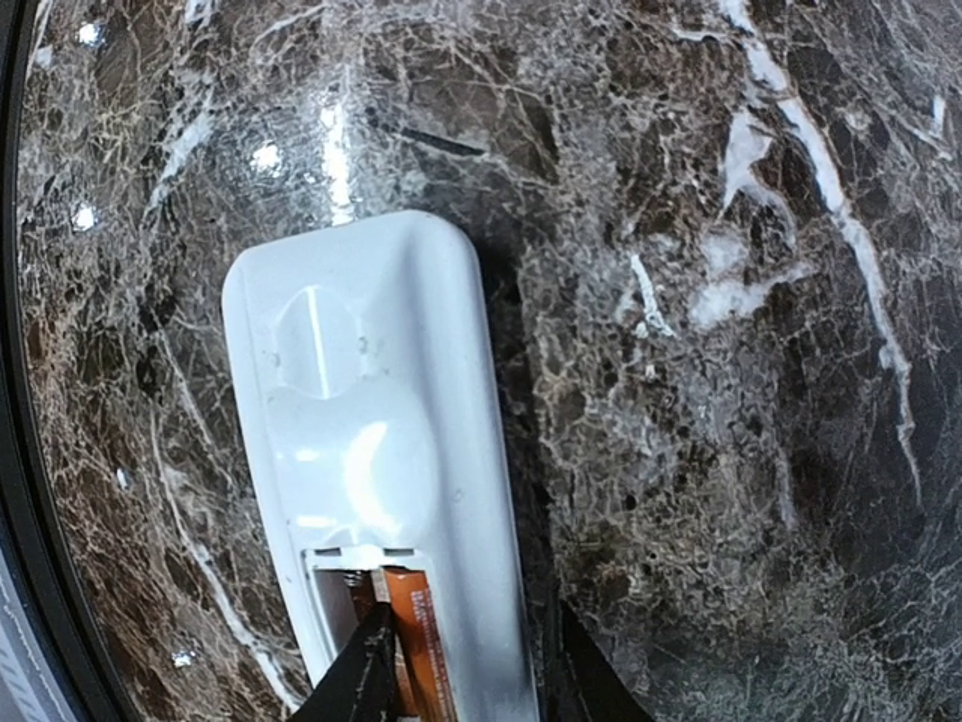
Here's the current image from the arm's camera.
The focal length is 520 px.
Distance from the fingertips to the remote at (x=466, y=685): 0.5 inches.
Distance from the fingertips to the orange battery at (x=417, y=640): 0.5 inches.
